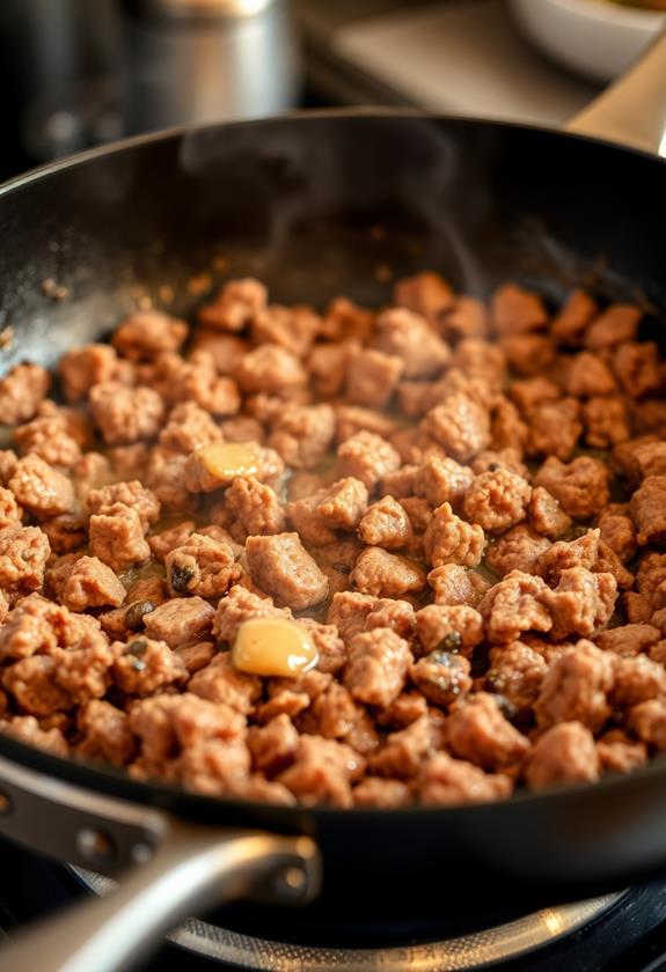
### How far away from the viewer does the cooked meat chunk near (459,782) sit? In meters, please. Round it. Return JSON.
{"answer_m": 0.46}

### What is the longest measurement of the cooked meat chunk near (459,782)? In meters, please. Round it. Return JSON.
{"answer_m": 0.03}

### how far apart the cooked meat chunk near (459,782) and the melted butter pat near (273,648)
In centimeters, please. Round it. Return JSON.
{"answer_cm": 8}

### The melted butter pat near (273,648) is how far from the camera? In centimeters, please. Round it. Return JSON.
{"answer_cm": 52}

